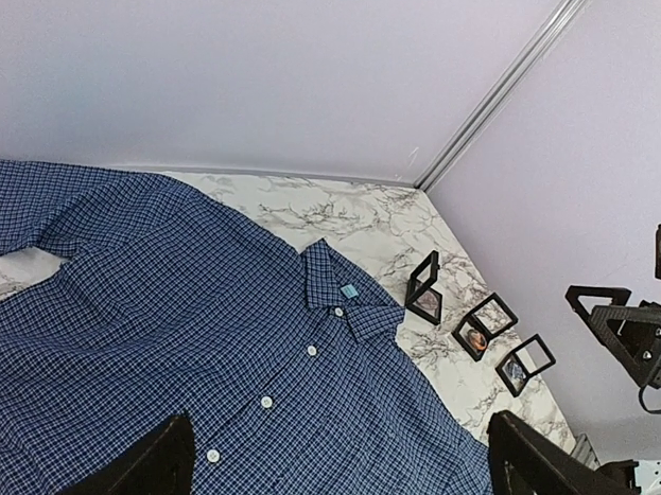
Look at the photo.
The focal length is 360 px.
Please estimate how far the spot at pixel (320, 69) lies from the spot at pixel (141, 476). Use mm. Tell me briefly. Close to 558 millimeters.
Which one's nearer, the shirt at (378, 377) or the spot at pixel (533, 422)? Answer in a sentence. Pretty sure it's the shirt at (378, 377).
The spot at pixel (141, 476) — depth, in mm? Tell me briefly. Somewhere near 64 millimeters.
